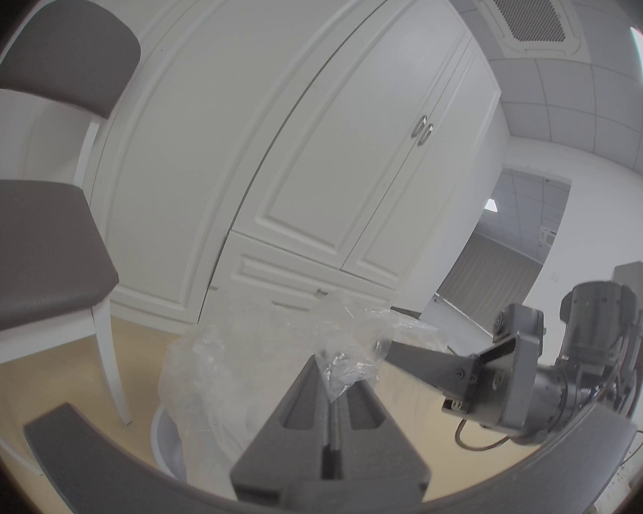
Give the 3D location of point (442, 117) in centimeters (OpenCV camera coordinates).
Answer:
(47.1, -55.1, 56.8)

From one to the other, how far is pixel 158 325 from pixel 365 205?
820mm

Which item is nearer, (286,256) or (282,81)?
(282,81)

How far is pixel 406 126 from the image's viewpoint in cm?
54.0

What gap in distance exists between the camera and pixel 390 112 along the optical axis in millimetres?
500

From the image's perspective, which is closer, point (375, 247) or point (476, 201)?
point (375, 247)

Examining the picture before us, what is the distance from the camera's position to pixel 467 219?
6.197ft

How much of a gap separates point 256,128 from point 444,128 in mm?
711

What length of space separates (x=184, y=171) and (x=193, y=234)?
161 millimetres

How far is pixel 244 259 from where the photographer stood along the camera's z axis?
1.738 feet

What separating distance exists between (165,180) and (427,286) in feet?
8.071

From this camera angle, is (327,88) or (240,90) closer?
(240,90)

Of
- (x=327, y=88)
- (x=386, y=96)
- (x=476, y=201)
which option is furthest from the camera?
(x=476, y=201)

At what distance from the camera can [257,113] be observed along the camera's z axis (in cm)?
38.5

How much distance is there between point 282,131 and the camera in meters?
0.428

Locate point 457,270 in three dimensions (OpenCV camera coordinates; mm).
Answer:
(4581, 464, 5593)

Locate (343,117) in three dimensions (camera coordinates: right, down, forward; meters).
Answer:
(0.060, -0.393, 0.463)

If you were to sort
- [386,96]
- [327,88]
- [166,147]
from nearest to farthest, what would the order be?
[166,147]
[327,88]
[386,96]

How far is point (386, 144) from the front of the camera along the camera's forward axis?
0.546 m

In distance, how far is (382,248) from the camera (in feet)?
2.419

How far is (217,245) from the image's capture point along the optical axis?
0.492m

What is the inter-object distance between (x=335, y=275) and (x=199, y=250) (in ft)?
1.461

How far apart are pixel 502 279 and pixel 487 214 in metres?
2.194
